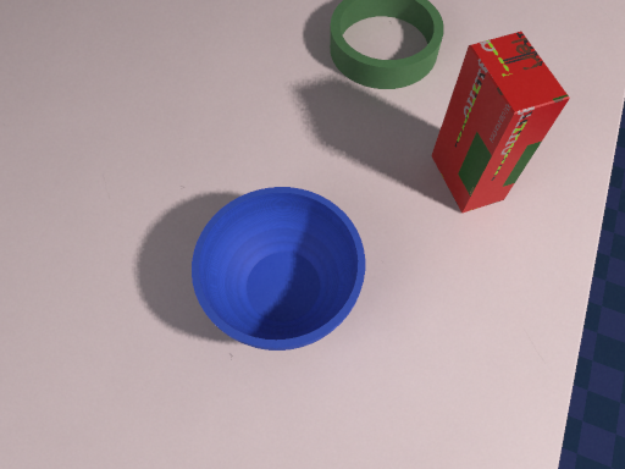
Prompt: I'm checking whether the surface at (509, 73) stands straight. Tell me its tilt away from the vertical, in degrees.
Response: 90

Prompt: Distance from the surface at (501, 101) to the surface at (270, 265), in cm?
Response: 17.2

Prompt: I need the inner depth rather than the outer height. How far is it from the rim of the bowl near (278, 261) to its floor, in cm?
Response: 4.1

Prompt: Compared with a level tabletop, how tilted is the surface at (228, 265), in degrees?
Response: 50

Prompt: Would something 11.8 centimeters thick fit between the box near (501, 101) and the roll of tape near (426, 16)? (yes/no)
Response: no

